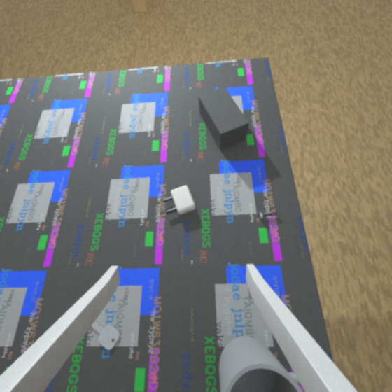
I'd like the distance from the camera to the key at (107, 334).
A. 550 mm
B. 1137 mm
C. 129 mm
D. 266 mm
D
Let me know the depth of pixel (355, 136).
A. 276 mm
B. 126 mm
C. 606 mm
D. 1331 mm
D
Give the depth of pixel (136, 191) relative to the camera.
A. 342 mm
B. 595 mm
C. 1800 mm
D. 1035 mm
A
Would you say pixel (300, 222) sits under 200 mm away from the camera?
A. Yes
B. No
B
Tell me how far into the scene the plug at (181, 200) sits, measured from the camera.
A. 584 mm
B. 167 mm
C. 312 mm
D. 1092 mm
C
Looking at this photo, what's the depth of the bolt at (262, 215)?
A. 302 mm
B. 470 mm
A
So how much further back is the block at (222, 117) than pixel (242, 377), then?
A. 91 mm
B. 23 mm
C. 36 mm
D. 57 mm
A
